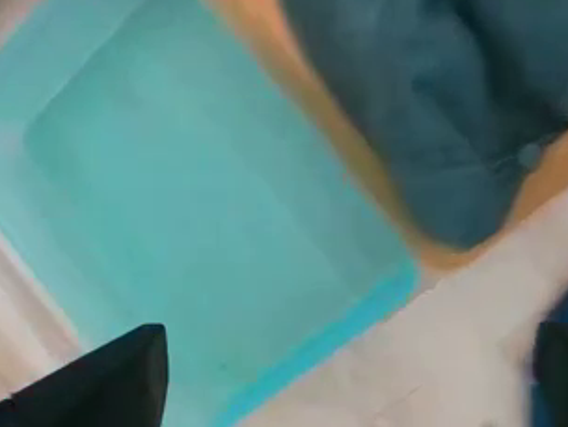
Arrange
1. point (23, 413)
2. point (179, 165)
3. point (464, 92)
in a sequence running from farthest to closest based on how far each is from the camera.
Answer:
point (179, 165) → point (464, 92) → point (23, 413)

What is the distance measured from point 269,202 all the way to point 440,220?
12.8 cm

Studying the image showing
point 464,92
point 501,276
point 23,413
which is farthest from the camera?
point 501,276

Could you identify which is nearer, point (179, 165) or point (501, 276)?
point (501, 276)

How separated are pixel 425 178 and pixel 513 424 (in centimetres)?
18.3

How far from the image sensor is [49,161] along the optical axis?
0.425 metres

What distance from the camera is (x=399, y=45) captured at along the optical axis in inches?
11.10

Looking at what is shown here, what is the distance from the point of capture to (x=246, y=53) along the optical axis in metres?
0.381

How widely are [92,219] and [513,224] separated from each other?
277 millimetres

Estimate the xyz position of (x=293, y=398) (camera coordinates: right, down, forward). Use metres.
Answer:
(0.006, 0.125, 0.401)

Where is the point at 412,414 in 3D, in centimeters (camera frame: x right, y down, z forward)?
(8.3, 13.0, 38.2)

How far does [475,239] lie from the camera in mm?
292

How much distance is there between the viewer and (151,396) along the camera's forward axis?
0.095m

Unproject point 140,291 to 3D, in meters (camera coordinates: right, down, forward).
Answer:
(-0.100, 0.055, 0.419)

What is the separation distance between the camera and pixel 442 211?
0.292m

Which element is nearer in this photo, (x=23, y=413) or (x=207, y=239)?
(x=23, y=413)

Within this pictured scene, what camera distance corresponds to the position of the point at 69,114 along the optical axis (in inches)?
16.42

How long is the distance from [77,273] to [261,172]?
0.156 metres

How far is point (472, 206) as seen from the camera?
0.955 ft

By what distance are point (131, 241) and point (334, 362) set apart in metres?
0.161

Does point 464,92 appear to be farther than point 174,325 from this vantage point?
No

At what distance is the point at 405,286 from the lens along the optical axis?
37.2cm

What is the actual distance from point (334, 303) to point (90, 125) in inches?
8.01
